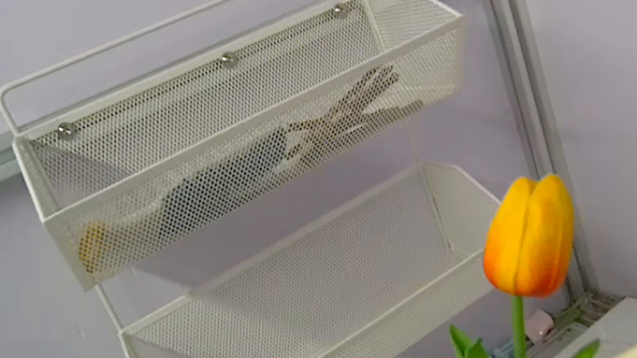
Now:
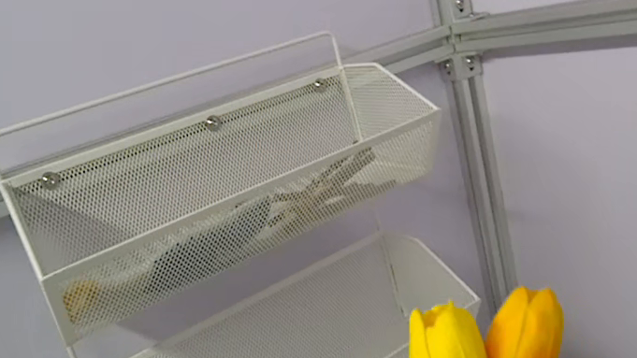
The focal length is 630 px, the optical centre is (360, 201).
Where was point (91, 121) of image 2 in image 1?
[103, 68]
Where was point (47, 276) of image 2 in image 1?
[48, 218]
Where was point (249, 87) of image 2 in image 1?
[265, 19]
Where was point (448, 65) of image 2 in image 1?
out of view
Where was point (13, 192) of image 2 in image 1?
[29, 144]
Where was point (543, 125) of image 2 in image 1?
[592, 29]
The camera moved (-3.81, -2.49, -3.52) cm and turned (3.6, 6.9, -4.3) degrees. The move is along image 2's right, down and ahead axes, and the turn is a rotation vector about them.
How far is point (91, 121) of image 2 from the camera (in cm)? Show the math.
In image 1: (103, 68)
Lens distortion: small, but non-square pixels can throw off triangulation
Estimated depth ≈ 52.8 cm
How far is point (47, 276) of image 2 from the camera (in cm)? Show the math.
In image 1: (48, 218)
Lens distortion: small
With the camera's turn undone = (48, 218) rotated by (-3.6, -6.9, 4.3) degrees = (-56, 232)
Parallax in x = -56 − 47 = -103 px
Pixels from centre = -56 − 360 = -416 px
Depth = (focal length × move right − pixels from centre × move ahead) / parallax = (630 × (-3.81) − (-416) × (-3.52)) / (-103) = (-2400.3 − 1464.32) / (-103) = -3864.62 / (-103) = 37.5 cm
